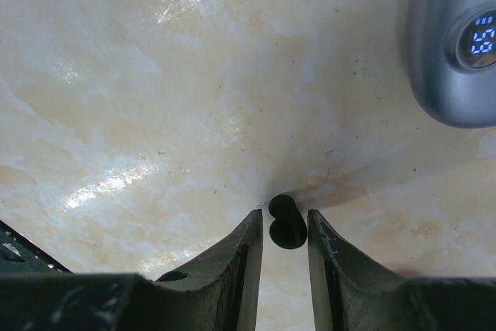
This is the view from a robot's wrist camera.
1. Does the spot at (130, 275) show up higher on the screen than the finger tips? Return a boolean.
false
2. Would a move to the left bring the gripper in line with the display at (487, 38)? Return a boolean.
false
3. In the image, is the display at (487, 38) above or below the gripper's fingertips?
above
